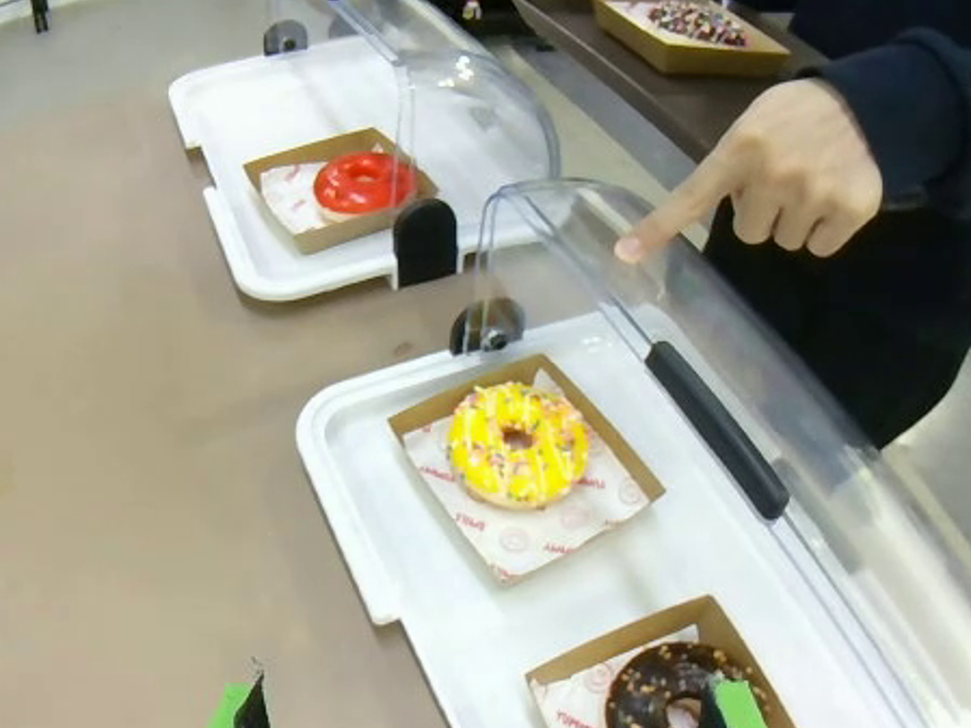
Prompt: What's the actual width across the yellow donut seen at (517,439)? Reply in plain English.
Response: 9.1 centimetres, roughly.

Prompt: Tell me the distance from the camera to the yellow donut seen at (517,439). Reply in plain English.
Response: The camera is 51.1 centimetres from the yellow donut seen at (517,439).

